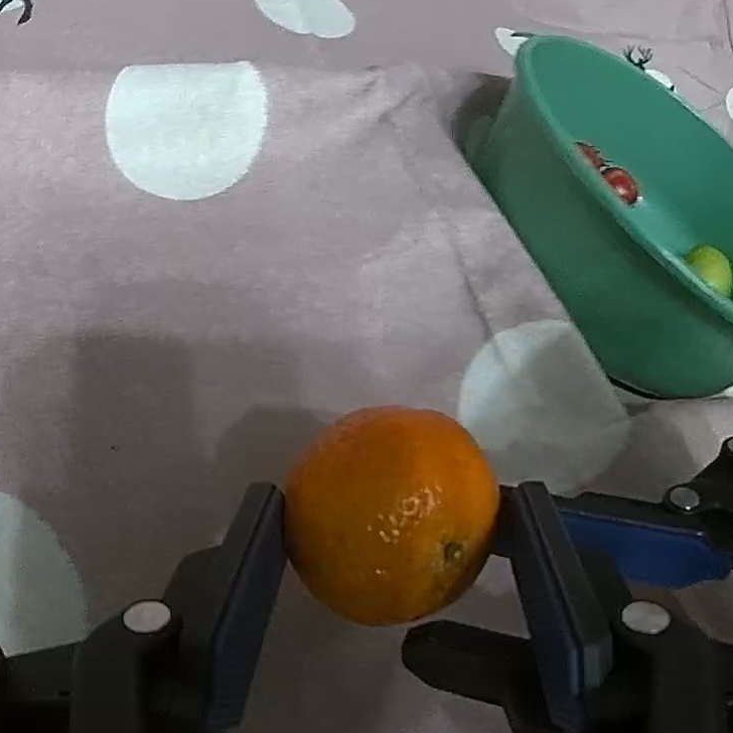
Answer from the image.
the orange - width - 3.9 cm.
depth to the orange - 10.4 cm.
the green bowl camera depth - 22.4 cm.
